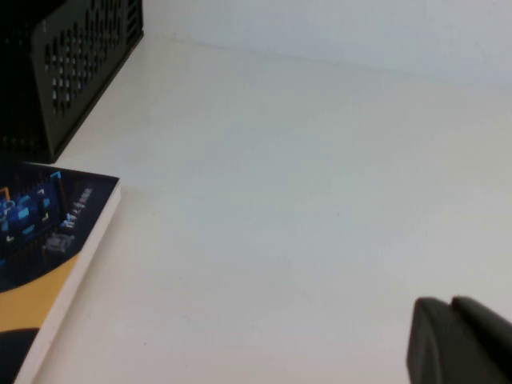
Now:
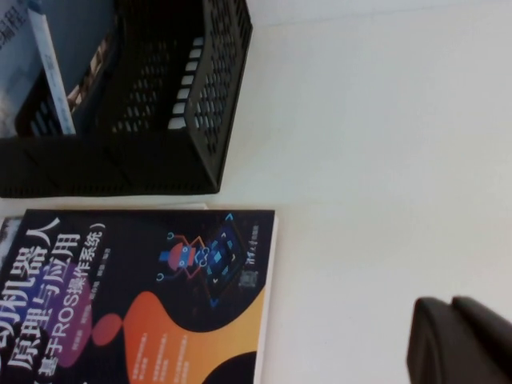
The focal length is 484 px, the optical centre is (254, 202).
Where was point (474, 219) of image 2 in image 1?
[340, 235]
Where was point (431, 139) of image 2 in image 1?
[307, 160]
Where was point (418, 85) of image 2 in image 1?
[300, 115]
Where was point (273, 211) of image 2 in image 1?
[116, 179]
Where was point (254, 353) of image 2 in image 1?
[35, 330]
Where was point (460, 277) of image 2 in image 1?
[318, 288]
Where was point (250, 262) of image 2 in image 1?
[67, 224]
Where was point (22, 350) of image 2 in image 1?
out of view
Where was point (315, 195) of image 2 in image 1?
[173, 186]
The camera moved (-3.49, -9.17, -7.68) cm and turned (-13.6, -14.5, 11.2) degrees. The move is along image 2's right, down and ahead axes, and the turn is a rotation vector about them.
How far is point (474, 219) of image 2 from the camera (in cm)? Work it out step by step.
Match in image 1: (340, 235)
Lens distortion: small
Corrected for the turn = (340, 235) rotated by (13.6, 14.5, -11.2) degrees = (471, 85)
Parallax in y = 85 - 219 = -134 px
Pixels from centre = 85 - 202 = -117 px
Depth = (focal length × move down - pixels from centre × move ahead) / parallax = (484 × (-9.17) - (-117) × (-7.68)) / (-134) = (-4438.28 - 898.56) / (-134) = -5336.84 / (-134) = 39.8 cm
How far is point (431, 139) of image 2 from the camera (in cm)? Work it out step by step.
Match in image 1: (307, 160)
Lens distortion: small
Corrected for the turn = (307, 160) rotated by (13.6, 14.5, -11.2) degrees = (421, 9)
Parallax in y = 9 - 139 = -130 px
Pixels from centre = 9 - 202 = -193 px
Depth = (focal length × move down - pixels from centre × move ahead) / parallax = (484 × (-9.17) - (-193) × (-7.68)) / (-130) = (-4438.28 - 1482.24) / (-130) = -5920.52 / (-130) = 45.5 cm
